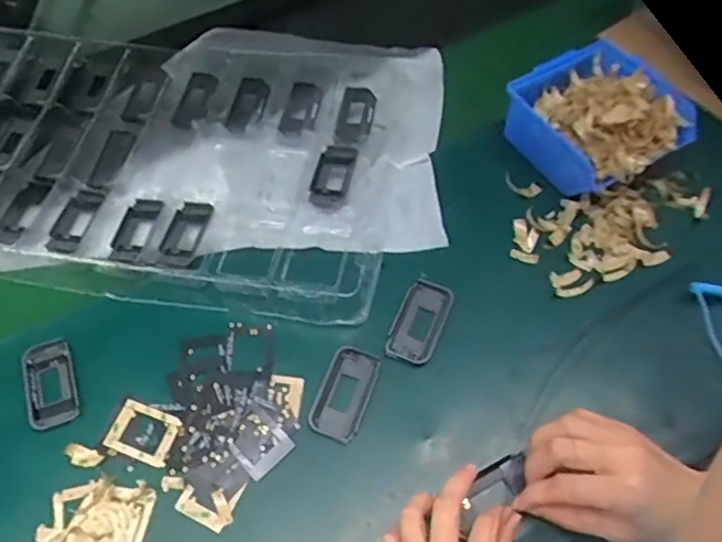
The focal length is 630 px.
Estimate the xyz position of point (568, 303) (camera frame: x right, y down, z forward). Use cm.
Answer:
(17.8, 2.8, 55.6)

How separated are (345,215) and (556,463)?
0.916 ft

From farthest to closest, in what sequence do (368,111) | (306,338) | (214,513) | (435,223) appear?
(368,111)
(435,223)
(306,338)
(214,513)

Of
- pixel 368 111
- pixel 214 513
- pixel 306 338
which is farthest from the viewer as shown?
pixel 368 111

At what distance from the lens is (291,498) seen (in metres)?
0.465

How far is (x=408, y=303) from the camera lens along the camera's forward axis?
21.39 inches

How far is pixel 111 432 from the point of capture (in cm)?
48.6

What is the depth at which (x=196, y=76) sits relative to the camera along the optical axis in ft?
2.319

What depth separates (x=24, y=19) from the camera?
0.759 m

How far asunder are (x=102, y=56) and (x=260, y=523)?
55.0cm

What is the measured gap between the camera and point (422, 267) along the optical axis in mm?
569

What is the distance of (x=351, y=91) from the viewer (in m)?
0.679

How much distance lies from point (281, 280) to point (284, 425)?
0.123 metres

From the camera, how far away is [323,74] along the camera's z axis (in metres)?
0.693

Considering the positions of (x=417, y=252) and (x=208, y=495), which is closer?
(x=208, y=495)

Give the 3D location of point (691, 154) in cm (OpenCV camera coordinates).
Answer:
(30.4, -10.7, 60.3)

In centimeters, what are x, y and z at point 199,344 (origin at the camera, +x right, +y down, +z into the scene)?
(-13.7, 6.2, 53.0)

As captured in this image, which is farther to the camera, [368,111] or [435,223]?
[368,111]

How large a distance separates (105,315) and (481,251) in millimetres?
341

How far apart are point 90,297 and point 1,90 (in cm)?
30.8

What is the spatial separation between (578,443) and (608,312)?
16.5 centimetres

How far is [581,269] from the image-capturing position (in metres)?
0.570

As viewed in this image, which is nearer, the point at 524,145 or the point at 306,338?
the point at 306,338
